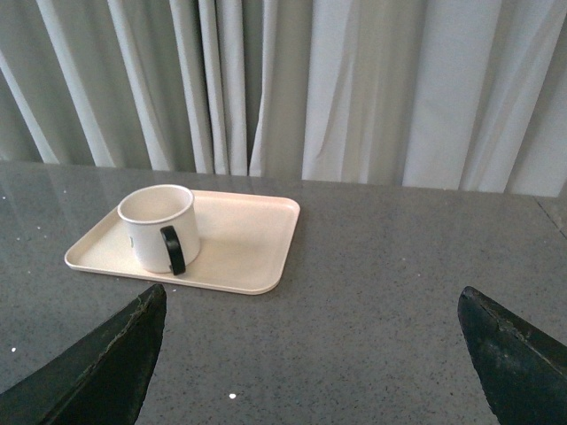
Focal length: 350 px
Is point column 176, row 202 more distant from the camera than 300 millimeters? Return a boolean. True
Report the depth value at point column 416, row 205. That's 616 millimeters.
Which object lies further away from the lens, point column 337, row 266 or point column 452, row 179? I think point column 452, row 179.
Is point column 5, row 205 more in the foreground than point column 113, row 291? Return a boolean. False
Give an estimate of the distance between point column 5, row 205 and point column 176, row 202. I'd say 388 millimeters.
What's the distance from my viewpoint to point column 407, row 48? About 536 millimeters.
